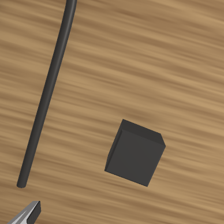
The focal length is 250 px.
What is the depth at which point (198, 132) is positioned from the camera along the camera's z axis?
0.185 m

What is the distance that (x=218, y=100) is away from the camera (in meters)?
0.179

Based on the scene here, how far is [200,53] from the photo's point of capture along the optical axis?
173 millimetres

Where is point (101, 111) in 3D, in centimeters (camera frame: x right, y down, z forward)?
(-0.7, 0.0, 18.7)

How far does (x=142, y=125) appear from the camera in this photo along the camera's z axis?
187 millimetres

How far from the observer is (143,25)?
0.566 ft

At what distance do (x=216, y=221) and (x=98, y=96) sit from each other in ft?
0.457

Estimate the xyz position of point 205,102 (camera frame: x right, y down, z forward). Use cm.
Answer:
(6.9, -0.7, 18.0)

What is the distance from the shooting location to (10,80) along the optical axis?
0.614ft

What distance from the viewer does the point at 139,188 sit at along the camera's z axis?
197 mm

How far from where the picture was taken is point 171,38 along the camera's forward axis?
0.173 m

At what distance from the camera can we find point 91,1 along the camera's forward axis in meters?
0.172

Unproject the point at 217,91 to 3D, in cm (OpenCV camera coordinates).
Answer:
(7.7, -1.5, 17.7)
